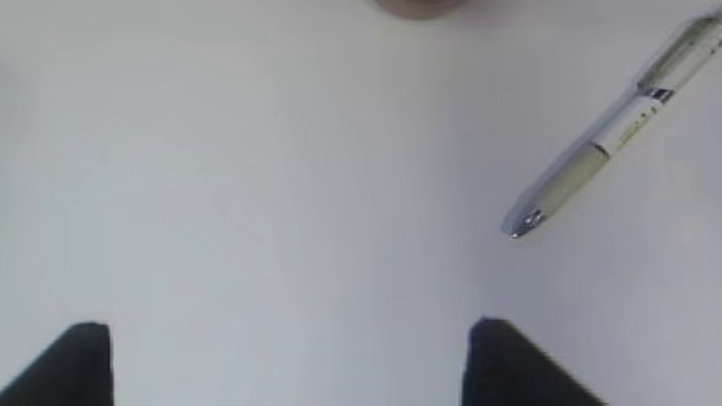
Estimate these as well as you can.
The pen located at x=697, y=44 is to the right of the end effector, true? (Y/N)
Y
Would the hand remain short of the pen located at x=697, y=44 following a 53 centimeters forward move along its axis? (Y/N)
N
